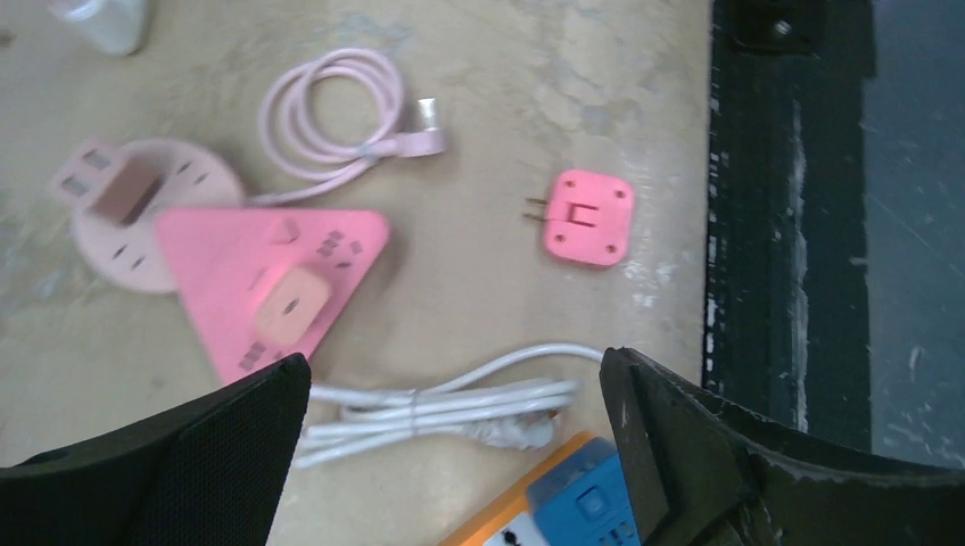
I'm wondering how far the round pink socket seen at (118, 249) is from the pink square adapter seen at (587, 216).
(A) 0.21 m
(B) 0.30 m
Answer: (B) 0.30 m
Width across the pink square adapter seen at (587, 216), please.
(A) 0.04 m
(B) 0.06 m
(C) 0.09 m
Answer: (B) 0.06 m
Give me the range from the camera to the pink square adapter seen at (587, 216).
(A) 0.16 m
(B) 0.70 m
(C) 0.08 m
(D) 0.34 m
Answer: (D) 0.34 m
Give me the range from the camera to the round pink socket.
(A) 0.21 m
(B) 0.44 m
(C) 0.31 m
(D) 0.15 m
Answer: (C) 0.31 m
